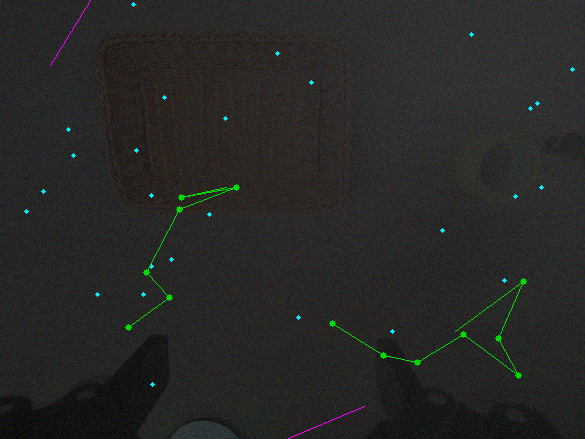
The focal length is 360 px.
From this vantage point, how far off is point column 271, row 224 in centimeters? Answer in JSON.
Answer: {"estimate_cm": 59.5}
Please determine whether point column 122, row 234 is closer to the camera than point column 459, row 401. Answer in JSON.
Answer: {"estimate": false}
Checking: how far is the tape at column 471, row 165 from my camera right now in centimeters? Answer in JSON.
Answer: {"estimate_cm": 52.8}
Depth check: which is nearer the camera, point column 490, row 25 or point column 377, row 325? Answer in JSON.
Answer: {"estimate": "point column 490, row 25"}
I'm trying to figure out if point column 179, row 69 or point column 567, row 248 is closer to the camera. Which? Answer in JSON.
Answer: {"estimate": "point column 179, row 69"}
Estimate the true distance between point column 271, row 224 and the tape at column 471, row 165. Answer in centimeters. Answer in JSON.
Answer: {"estimate_cm": 32.4}
